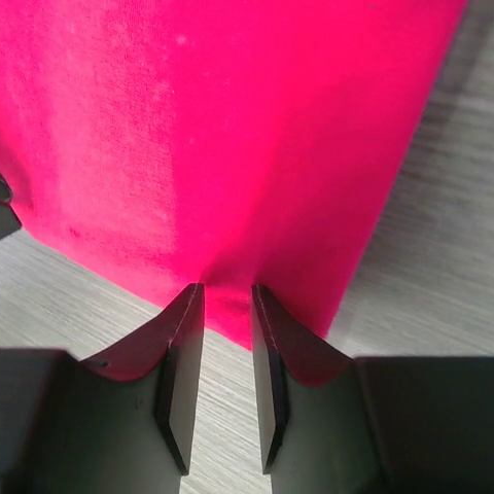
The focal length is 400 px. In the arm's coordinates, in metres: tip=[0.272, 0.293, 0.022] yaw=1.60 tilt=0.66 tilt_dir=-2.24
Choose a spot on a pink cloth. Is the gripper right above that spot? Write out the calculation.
Pink cloth: pixel (177, 143)
Where the gripper would land: (229, 291)
Gap right in the picture: about -0.018 m
Gap up in the picture: about 0.054 m
Picture right, in the arm's axes = (cos(yaw), sin(yaw)) = (cos(1.60), sin(1.60)) = (-0.029, 1.000)
Picture up, in the arm's axes = (-sin(yaw), cos(yaw)) = (-1.000, -0.029)
Move = gap right * picture right + gap up * picture up = -0.018 * (-0.029, 1.000) + 0.054 * (-1.000, -0.029) = (-0.053, -0.020) m
Target = tip + move = (0.272, 0.293) + (-0.053, -0.020) = (0.219, 0.273) m
Length of the move = sqrt((-0.053)^2 + (-0.020)^2) = 0.057 m
Lined up (within 0.02 m)? 0.057 >= 0.02, so no
